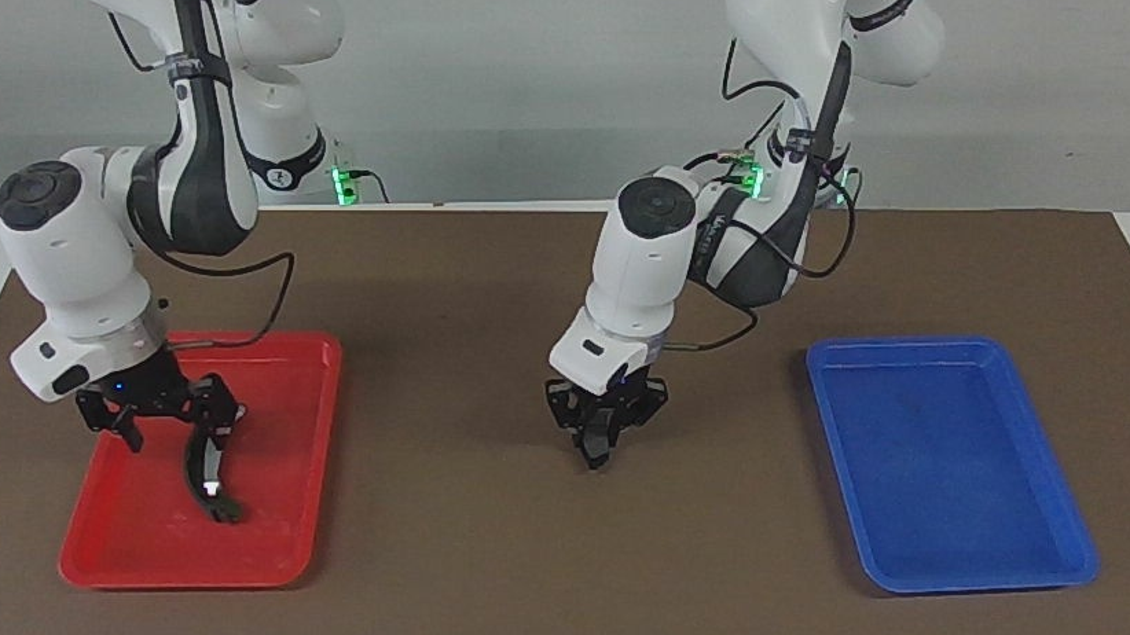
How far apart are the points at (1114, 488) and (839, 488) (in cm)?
33.1
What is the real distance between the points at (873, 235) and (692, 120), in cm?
78.9
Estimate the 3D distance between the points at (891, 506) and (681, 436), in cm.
25.1
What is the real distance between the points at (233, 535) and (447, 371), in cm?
31.8
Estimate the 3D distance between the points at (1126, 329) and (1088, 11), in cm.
95.6
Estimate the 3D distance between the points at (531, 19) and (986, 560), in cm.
128.6
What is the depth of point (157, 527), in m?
0.94
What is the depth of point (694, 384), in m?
1.07
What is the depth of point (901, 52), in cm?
109.9
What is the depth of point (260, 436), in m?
1.01
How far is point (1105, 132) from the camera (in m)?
1.98
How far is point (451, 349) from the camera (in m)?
1.09
